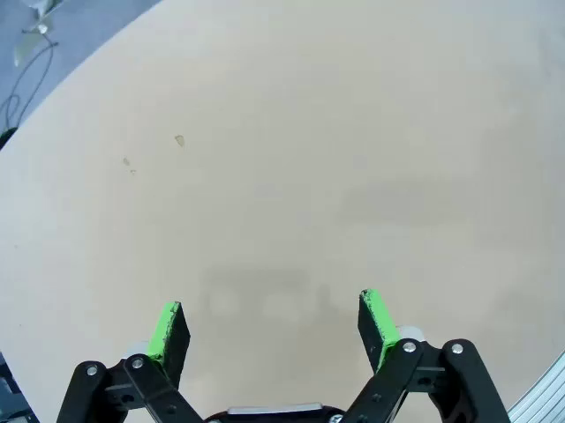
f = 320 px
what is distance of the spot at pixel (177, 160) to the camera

11.1 in

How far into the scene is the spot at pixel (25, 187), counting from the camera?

11.8 in

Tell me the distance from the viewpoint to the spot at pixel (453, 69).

10.6 in

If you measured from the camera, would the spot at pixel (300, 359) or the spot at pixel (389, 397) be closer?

the spot at pixel (389, 397)

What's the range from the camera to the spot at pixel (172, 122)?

11.3 in

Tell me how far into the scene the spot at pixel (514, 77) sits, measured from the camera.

10.3 in

